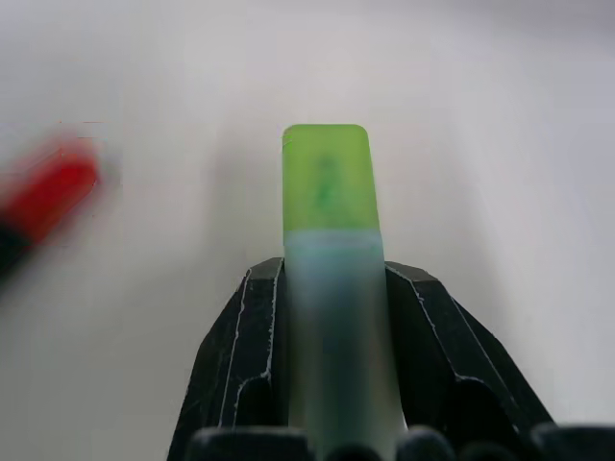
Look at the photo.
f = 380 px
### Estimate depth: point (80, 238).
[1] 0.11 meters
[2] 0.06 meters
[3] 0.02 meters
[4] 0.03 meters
1

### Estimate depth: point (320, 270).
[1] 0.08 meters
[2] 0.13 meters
1

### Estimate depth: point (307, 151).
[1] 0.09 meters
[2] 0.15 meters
1

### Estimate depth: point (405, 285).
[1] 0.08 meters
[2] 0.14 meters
1

